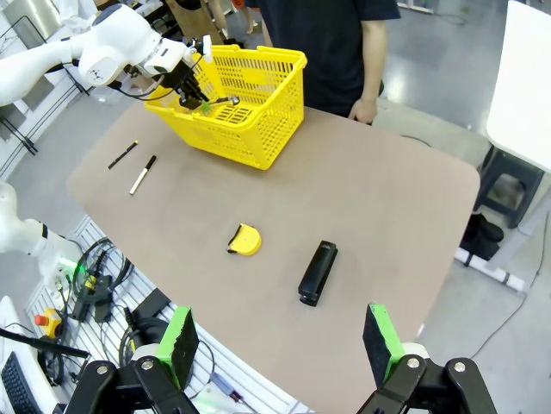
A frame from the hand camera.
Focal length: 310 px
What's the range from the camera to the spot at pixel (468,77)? 195.6 cm.
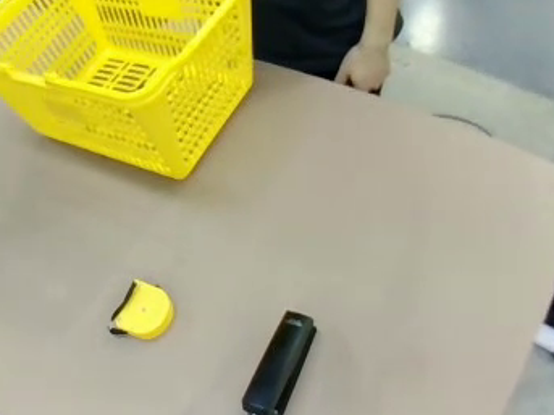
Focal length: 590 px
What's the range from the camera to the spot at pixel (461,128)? 71.7 cm.
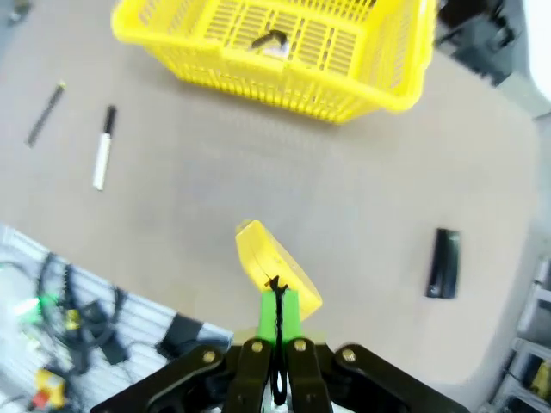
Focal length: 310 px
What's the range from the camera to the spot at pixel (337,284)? 47.1 cm.
